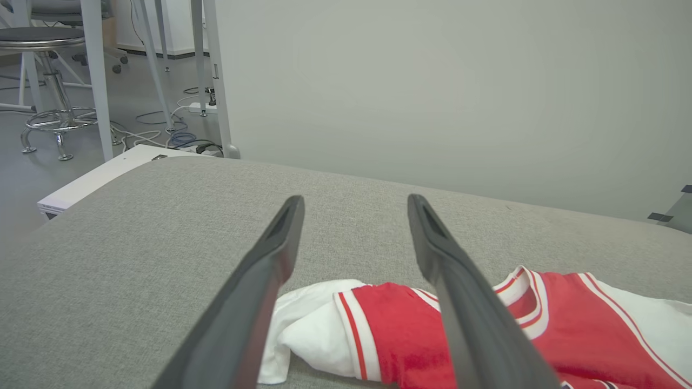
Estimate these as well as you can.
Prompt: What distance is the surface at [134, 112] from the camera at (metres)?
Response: 1.483 metres

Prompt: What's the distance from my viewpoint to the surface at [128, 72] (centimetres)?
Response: 209.0 centimetres

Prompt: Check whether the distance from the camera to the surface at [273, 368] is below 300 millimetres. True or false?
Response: True

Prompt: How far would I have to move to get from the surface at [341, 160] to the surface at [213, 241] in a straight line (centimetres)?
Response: 46.6 centimetres

